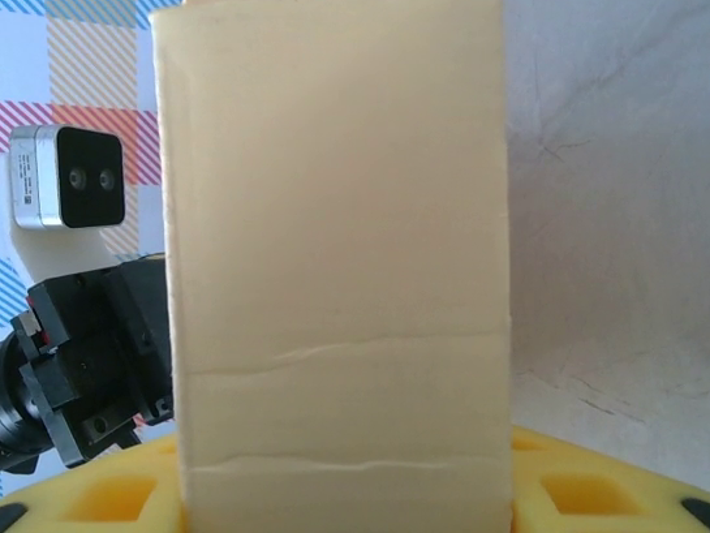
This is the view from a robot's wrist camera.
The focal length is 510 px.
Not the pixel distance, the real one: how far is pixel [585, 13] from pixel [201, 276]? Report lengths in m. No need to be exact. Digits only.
0.12
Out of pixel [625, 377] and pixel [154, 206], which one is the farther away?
pixel [154, 206]
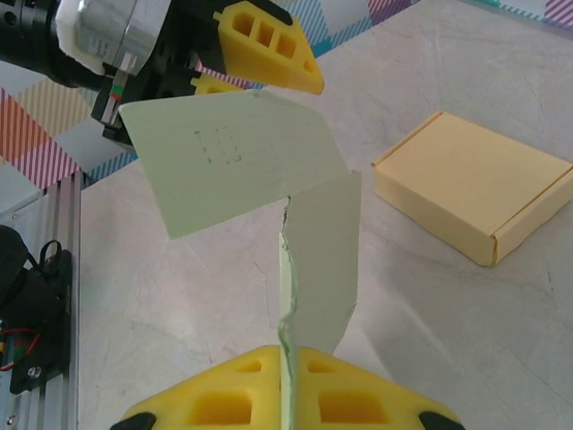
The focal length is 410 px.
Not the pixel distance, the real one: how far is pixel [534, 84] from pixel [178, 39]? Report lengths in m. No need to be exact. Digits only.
0.45
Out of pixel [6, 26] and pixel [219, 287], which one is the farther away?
pixel [219, 287]
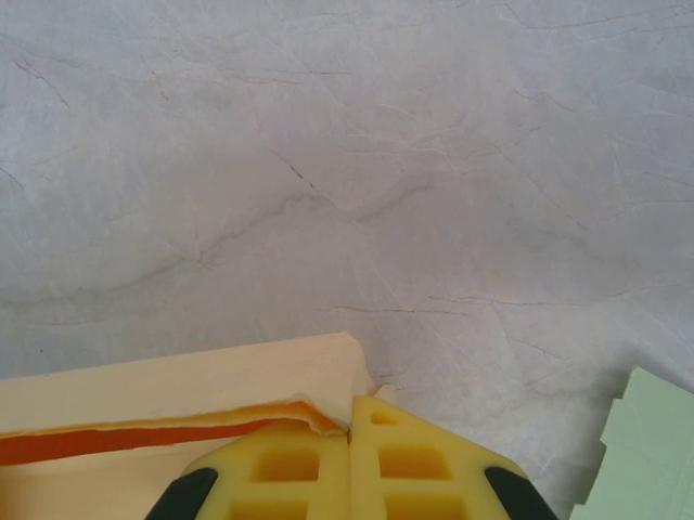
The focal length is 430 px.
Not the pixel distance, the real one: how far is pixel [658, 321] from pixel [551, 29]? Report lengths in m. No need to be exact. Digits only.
0.15
